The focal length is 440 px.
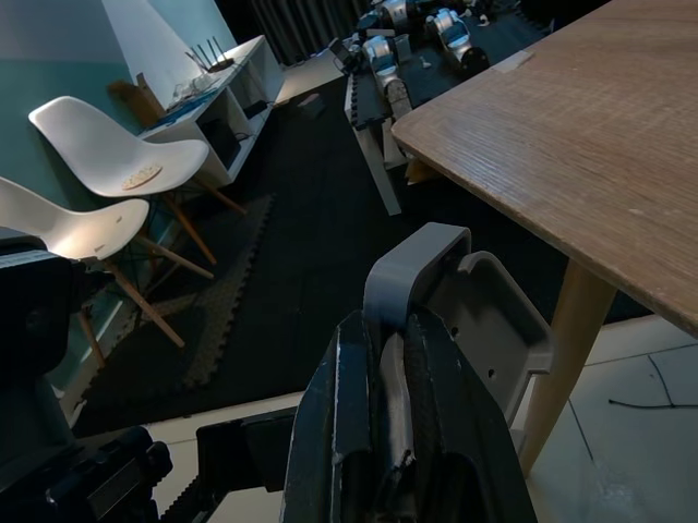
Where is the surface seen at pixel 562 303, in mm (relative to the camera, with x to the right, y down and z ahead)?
(218, 51, 447)

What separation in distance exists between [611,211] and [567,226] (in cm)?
2.6

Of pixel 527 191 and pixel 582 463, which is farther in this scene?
pixel 582 463

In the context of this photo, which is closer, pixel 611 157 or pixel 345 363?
pixel 345 363

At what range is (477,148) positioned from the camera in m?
0.326

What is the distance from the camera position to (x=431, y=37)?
1.354 m

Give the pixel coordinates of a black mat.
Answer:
(273,252)

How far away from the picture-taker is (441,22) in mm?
1228

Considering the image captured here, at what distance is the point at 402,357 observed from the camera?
0.090 metres

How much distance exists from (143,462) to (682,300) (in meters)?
0.210

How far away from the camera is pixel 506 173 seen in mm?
283

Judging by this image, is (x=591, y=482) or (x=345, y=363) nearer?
(x=345, y=363)

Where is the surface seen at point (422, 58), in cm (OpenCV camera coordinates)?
(23.0, -58.2, 132.7)

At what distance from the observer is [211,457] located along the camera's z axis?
0.163 meters

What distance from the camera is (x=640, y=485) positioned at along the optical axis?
722mm

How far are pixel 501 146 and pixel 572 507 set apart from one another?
0.707 meters

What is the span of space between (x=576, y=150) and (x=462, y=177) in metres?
0.070

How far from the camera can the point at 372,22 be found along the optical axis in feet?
5.020
